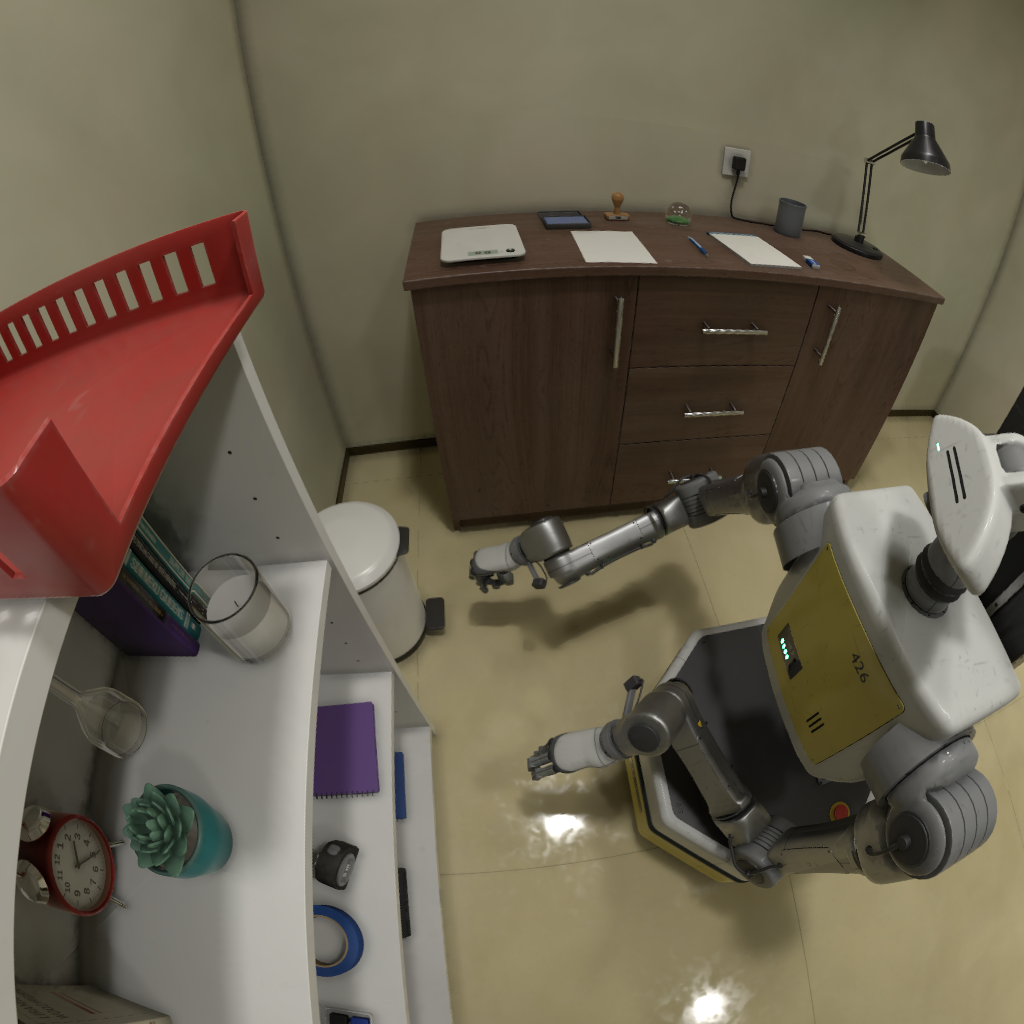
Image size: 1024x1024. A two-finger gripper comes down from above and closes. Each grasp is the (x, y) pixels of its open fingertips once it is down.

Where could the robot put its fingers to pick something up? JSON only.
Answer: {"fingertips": [[169, 881], [175, 778]]}

